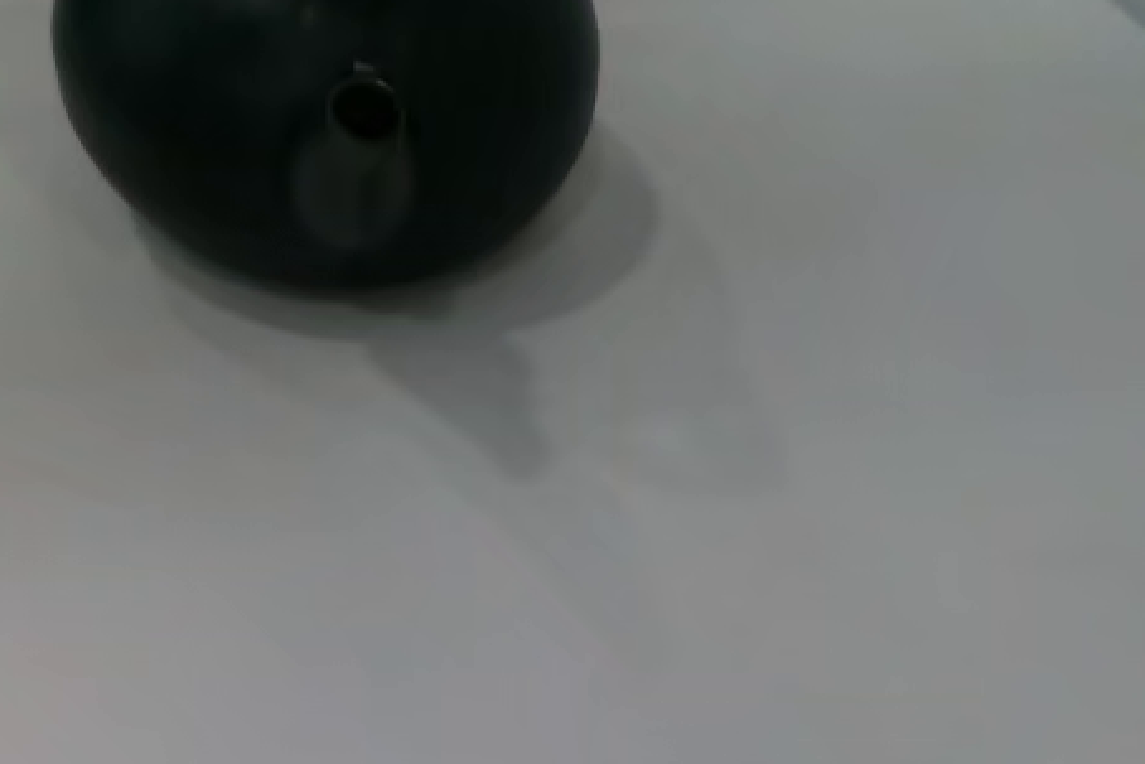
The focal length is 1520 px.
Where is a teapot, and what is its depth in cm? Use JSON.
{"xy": [356, 124], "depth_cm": 28.6}
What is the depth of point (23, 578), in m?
0.316
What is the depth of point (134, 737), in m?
0.291
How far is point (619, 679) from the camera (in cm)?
31.0
